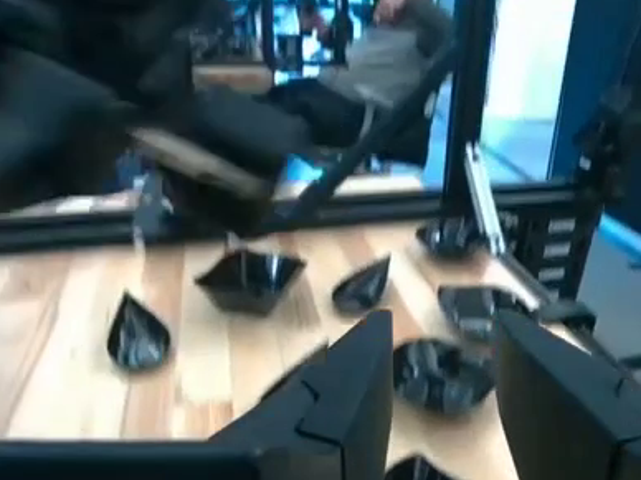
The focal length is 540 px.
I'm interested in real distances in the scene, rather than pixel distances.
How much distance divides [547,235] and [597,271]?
5.509 feet

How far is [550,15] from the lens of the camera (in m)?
3.285

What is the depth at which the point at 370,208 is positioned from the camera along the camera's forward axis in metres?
0.723

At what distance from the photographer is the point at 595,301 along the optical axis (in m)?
1.983

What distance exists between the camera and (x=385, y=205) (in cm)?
73.5

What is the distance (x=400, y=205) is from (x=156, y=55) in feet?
1.873

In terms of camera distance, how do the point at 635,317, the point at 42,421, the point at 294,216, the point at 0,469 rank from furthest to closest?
the point at 635,317
the point at 294,216
the point at 42,421
the point at 0,469

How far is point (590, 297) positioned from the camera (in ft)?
6.595

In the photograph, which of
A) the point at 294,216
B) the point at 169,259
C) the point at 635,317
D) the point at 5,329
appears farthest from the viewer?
the point at 635,317

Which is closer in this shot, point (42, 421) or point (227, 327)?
point (42, 421)

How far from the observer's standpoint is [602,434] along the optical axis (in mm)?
58

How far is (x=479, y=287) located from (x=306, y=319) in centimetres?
17.3

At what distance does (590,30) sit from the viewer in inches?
103.30

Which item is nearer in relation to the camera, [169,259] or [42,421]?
[42,421]

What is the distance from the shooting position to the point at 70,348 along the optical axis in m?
0.495

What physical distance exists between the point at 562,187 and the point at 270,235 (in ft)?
1.442

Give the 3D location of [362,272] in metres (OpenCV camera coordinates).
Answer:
(0.045, 0.035, 0.560)

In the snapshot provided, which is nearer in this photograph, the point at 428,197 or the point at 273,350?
the point at 273,350

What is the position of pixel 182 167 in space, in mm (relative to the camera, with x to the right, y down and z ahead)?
(-47, -25, 194)

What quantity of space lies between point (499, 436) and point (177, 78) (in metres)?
0.327

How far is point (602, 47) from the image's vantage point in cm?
257.1

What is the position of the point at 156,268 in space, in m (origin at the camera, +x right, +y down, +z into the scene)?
(-0.178, 0.031, 0.621)

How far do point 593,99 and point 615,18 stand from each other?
0.405 metres
